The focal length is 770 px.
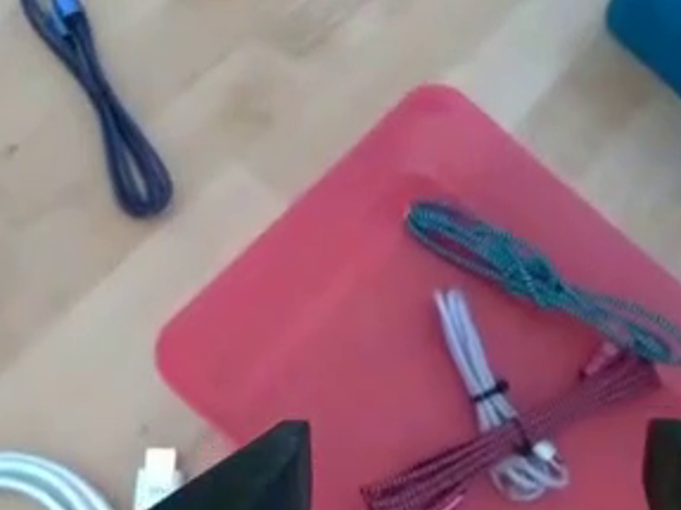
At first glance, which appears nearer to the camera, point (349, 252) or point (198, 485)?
point (198, 485)

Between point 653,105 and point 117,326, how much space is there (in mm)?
321

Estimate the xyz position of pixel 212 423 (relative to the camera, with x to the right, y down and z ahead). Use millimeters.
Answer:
(-59, 79, 360)

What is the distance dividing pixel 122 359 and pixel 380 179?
15.6cm

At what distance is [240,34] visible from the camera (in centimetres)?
43.9

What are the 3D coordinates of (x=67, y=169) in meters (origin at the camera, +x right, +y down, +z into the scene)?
(-0.138, -0.042, 0.407)

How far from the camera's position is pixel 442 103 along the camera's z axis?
14.32 inches

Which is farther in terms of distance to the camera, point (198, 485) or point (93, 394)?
point (93, 394)

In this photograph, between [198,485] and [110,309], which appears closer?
[198,485]

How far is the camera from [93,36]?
1.417ft

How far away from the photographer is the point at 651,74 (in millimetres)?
447

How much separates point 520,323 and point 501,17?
0.611ft

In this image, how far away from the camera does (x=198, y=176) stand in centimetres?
41.0

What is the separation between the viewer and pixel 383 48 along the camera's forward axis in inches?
17.42

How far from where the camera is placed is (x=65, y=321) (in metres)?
0.382

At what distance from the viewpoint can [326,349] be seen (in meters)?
0.382

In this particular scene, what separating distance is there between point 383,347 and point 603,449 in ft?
0.402

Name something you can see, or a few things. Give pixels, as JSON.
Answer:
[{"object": "maroon cable", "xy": [456, 468]}, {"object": "teal cable", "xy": [554, 285]}]
